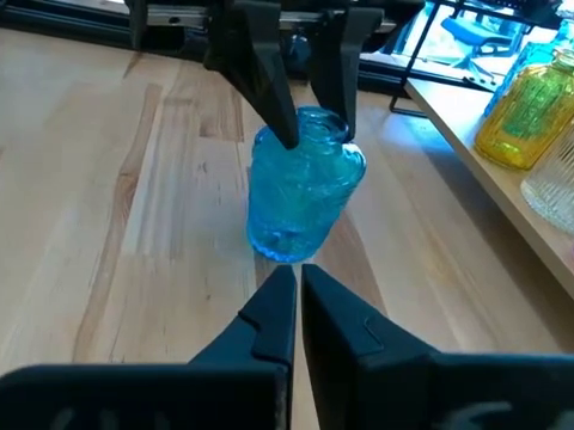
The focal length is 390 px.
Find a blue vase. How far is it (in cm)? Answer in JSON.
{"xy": [305, 178], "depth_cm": 21.7}
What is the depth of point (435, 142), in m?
0.467
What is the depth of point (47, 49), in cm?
43.7
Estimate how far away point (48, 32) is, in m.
0.461
